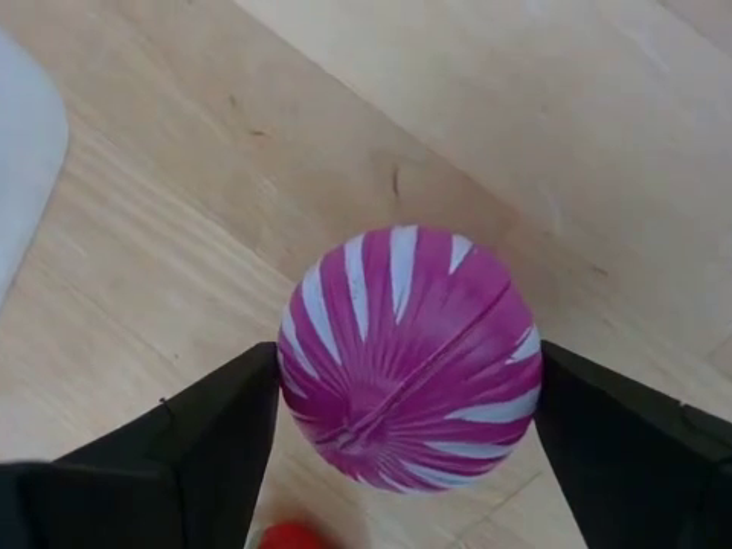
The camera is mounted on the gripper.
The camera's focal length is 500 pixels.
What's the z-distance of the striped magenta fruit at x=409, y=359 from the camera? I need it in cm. 8.8 cm
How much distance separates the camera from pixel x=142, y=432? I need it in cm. 6.4 cm
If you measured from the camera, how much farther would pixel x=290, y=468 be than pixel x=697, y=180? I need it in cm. 4.5 cm
